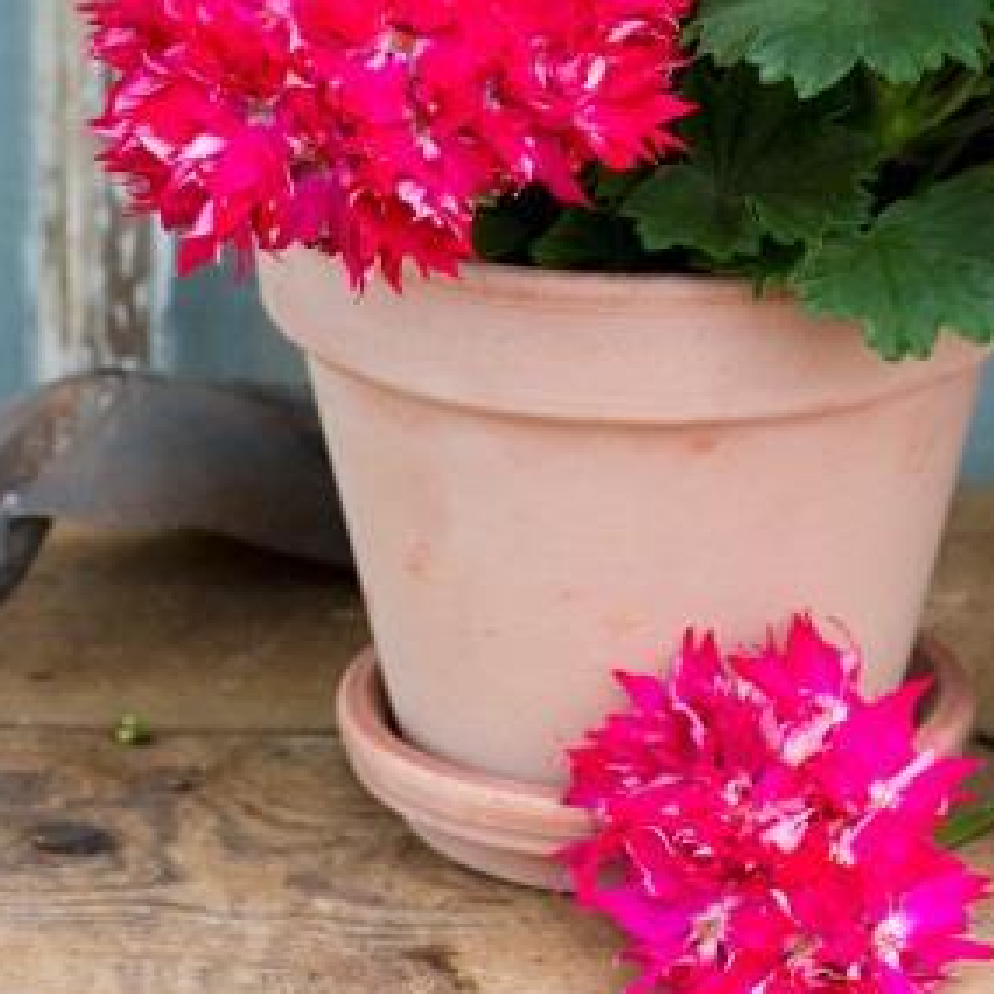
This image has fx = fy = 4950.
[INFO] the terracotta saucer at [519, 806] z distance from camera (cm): 117
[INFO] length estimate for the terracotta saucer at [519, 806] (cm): 14
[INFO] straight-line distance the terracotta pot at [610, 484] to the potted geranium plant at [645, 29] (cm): 13
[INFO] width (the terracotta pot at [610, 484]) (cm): 14
